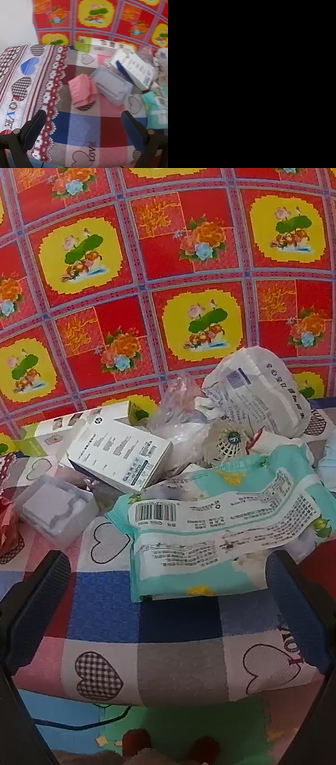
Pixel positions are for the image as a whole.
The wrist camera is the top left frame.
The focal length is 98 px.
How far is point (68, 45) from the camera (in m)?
0.368
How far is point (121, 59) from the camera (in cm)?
28.0
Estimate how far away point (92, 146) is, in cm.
18.4
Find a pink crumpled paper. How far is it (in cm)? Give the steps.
Location: (82, 92)
Edge pixels: (79, 75), (86, 104)
Size in pixels = sqrt((86 - 79)^2 + (104 - 75)^2) = 30 px
Actual size: about 7.8 cm
Distance = focal length * actual size / size in pixels = 98 * 7.8 / 30 = 25.5 cm
